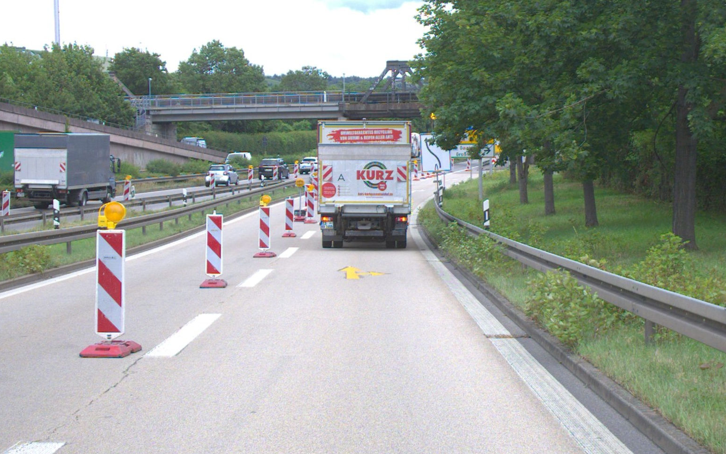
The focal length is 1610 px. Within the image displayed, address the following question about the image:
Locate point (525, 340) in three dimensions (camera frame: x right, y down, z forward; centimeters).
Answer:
(185, 129, 1831)

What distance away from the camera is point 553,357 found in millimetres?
16366

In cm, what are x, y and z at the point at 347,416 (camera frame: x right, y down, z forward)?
(-12, 140, 1197)

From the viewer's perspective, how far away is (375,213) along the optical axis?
43.1 m

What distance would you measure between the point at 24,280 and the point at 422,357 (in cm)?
1341

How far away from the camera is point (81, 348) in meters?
17.0

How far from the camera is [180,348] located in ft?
56.3

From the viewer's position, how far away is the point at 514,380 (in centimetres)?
1440

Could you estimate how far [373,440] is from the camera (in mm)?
10718

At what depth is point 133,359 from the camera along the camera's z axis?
631 inches

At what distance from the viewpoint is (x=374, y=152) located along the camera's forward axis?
1694 inches

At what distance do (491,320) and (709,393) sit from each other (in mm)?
9765

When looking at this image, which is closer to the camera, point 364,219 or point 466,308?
point 466,308

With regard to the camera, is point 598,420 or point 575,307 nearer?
point 598,420

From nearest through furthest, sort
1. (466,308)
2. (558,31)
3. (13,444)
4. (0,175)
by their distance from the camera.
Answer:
(13,444)
(466,308)
(558,31)
(0,175)

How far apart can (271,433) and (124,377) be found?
12.1ft

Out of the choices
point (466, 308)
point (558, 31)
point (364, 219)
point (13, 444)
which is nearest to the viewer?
point (13, 444)

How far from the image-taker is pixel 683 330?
12906 mm

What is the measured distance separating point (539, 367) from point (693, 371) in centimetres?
276

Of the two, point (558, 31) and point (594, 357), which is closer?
point (594, 357)

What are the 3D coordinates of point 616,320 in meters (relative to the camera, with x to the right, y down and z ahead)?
(2.80, 1.03, 17.68)

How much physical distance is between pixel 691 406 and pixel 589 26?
18912 millimetres

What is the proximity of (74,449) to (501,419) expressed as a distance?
3224 mm
